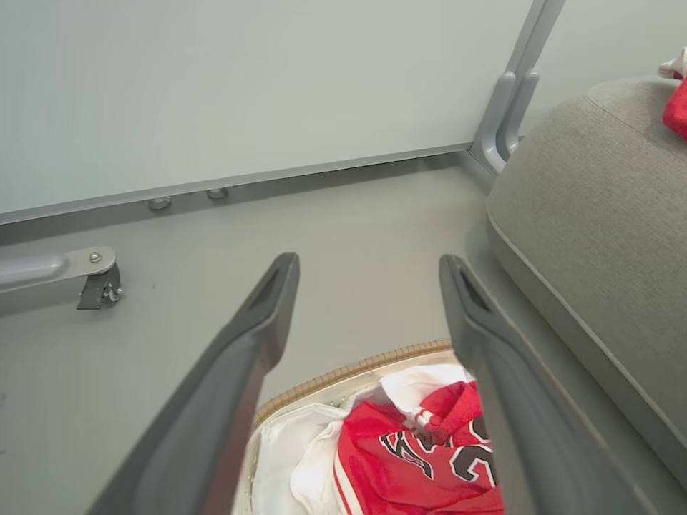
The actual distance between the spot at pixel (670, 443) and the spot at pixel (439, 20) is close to 644 millimetres.
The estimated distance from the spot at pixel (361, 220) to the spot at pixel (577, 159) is 373 millimetres.
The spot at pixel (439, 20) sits 520 millimetres from the camera.
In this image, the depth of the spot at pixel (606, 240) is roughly 377 millimetres.
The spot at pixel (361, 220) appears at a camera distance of 676 millimetres.
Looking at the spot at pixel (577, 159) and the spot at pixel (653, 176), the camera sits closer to the spot at pixel (653, 176).
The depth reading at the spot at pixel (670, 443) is 369 millimetres.
